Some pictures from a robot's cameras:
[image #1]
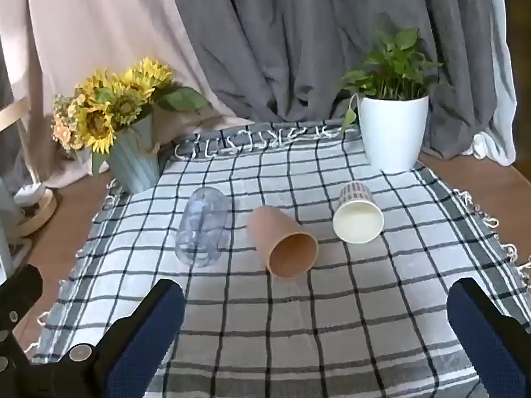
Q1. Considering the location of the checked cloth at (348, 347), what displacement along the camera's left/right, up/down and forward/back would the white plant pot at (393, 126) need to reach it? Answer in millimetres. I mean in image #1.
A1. left by 105, down by 293, back by 246

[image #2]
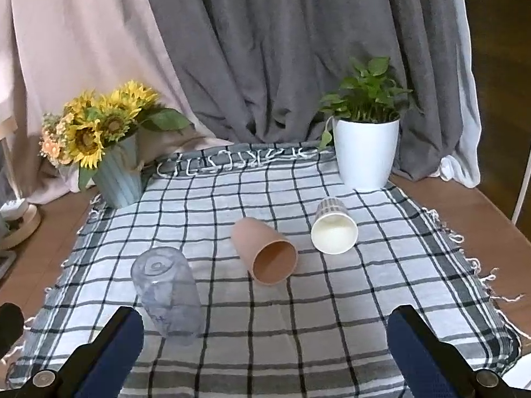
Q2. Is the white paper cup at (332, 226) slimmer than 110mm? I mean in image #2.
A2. Yes

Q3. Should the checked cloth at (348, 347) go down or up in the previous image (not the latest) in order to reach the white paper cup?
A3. up

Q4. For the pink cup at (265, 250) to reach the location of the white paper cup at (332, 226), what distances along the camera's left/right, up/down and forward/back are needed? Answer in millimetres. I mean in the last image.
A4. right by 105, up by 36, forward by 18

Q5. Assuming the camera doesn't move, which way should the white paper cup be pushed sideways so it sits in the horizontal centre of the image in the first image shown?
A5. left

